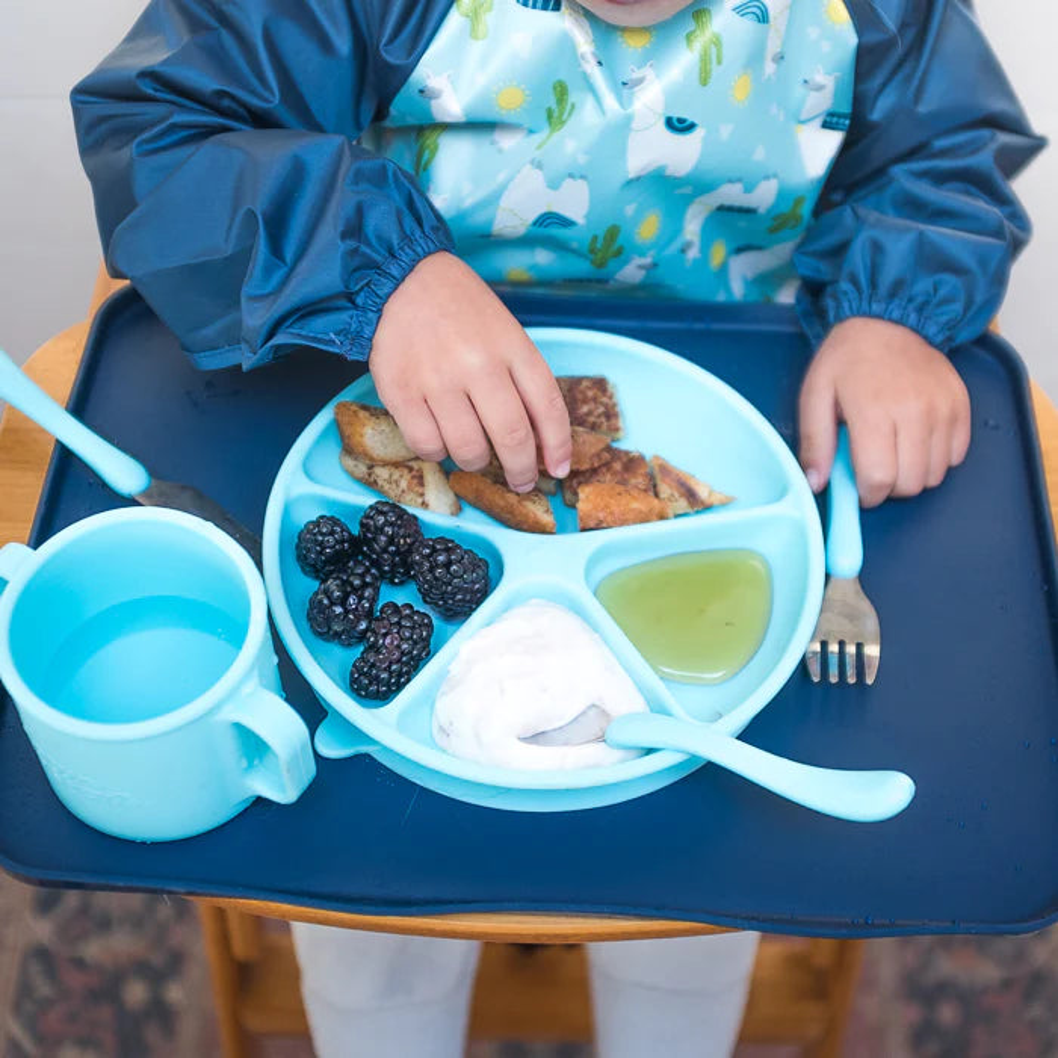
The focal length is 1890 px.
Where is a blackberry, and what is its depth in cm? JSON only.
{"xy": [392, 652], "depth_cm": 61.9}
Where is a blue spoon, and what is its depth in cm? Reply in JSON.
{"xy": [745, 764], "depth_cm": 59.2}
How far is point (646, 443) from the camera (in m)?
0.707
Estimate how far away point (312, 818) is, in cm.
61.0
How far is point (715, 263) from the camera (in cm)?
80.4
